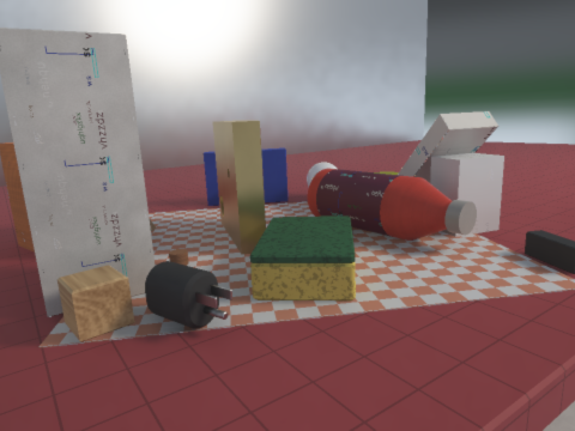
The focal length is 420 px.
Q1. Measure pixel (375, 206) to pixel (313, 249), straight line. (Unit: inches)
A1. 5

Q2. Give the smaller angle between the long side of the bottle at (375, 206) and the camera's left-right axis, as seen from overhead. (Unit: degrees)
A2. 52

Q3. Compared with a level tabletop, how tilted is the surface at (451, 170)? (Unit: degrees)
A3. 90

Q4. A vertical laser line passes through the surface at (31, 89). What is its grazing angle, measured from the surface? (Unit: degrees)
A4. 0

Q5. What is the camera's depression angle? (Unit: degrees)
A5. 14

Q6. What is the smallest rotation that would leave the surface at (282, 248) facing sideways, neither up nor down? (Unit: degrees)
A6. 90

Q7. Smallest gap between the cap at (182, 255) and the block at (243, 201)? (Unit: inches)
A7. 2

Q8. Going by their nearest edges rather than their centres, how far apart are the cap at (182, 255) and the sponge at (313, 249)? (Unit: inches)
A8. 3

